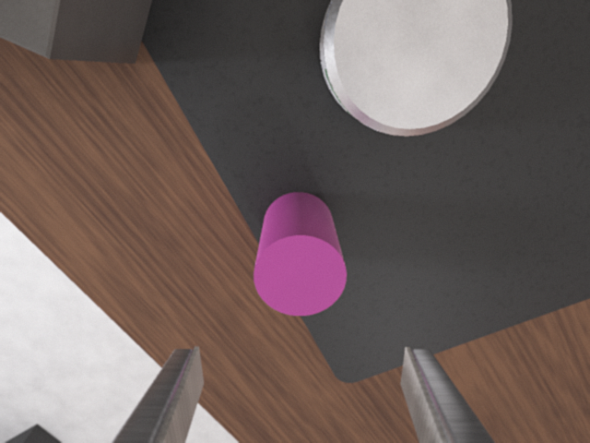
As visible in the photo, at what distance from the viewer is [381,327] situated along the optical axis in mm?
264

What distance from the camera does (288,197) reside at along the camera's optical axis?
217mm

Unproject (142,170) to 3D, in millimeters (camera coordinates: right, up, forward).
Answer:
(-92, 31, 220)

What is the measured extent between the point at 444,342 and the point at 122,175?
9.91 inches

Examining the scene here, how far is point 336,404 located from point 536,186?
0.712ft

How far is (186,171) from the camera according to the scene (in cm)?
22.0

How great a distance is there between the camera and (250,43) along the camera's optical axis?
0.193 meters

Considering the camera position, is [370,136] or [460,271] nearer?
[370,136]

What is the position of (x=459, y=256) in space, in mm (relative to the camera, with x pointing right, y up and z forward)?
(110, -23, 242)

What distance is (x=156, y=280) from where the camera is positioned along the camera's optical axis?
24.9 cm

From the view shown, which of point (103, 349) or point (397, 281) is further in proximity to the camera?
point (103, 349)

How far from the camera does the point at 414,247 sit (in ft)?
0.787

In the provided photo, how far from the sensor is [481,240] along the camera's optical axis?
0.238m

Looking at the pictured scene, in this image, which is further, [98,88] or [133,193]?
[133,193]

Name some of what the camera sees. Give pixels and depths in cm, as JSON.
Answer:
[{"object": "cylinder", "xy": [299, 257], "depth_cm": 16.9}, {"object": "can", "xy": [413, 59], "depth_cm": 16.5}]

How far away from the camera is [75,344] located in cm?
112.5

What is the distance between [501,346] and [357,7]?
25.4 cm

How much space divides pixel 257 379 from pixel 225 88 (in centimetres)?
21.4
